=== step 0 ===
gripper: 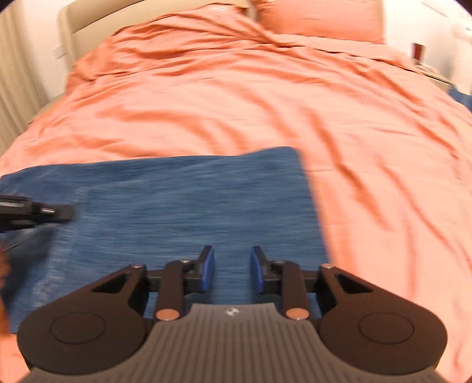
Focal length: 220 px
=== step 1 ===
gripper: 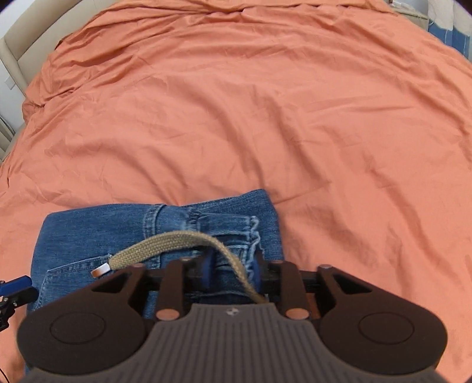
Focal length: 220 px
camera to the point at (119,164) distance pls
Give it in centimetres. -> about 26.3 cm
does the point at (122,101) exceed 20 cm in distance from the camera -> yes
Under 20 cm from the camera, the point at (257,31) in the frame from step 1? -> no
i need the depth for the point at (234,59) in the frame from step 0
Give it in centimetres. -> about 51.9 cm
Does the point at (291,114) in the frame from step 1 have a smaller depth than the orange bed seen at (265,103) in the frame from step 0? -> yes
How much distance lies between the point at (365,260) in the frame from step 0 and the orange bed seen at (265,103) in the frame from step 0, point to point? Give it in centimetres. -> about 28.7 cm
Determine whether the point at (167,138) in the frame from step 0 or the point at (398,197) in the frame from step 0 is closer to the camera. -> the point at (398,197) in the frame from step 0
